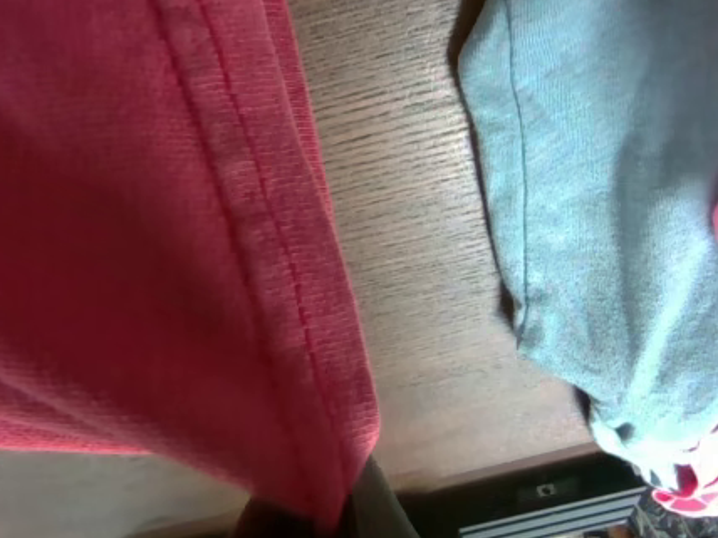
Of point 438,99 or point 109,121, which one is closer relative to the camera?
point 109,121

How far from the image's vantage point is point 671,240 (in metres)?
0.148

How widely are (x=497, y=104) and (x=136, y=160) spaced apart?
79 millimetres

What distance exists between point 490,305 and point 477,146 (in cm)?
6.7

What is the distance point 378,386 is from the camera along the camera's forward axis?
0.212m

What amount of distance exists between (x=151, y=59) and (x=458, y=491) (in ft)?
0.911

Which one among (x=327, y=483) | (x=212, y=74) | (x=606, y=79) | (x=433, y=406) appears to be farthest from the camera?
(x=433, y=406)

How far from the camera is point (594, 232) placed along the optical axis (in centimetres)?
15.8

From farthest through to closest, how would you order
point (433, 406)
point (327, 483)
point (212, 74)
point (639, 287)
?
1. point (433, 406)
2. point (639, 287)
3. point (212, 74)
4. point (327, 483)

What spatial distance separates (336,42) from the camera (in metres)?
0.112

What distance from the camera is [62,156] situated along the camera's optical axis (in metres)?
0.106

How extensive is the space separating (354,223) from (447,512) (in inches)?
8.54

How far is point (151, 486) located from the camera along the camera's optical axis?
24.1 centimetres

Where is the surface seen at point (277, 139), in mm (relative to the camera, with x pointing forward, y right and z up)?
(105, -16, 25)

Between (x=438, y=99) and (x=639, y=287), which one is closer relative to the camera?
(x=438, y=99)

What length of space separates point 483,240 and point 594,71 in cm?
5.7

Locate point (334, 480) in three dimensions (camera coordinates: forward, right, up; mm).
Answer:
(75, -3, -29)

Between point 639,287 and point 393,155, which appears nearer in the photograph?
point 393,155

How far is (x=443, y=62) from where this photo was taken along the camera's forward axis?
120 millimetres

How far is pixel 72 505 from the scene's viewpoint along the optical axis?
24.1 centimetres

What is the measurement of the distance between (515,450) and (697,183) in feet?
0.596

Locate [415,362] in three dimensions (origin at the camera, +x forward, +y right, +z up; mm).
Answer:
(204, 20, -35)

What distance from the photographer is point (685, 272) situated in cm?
15.7
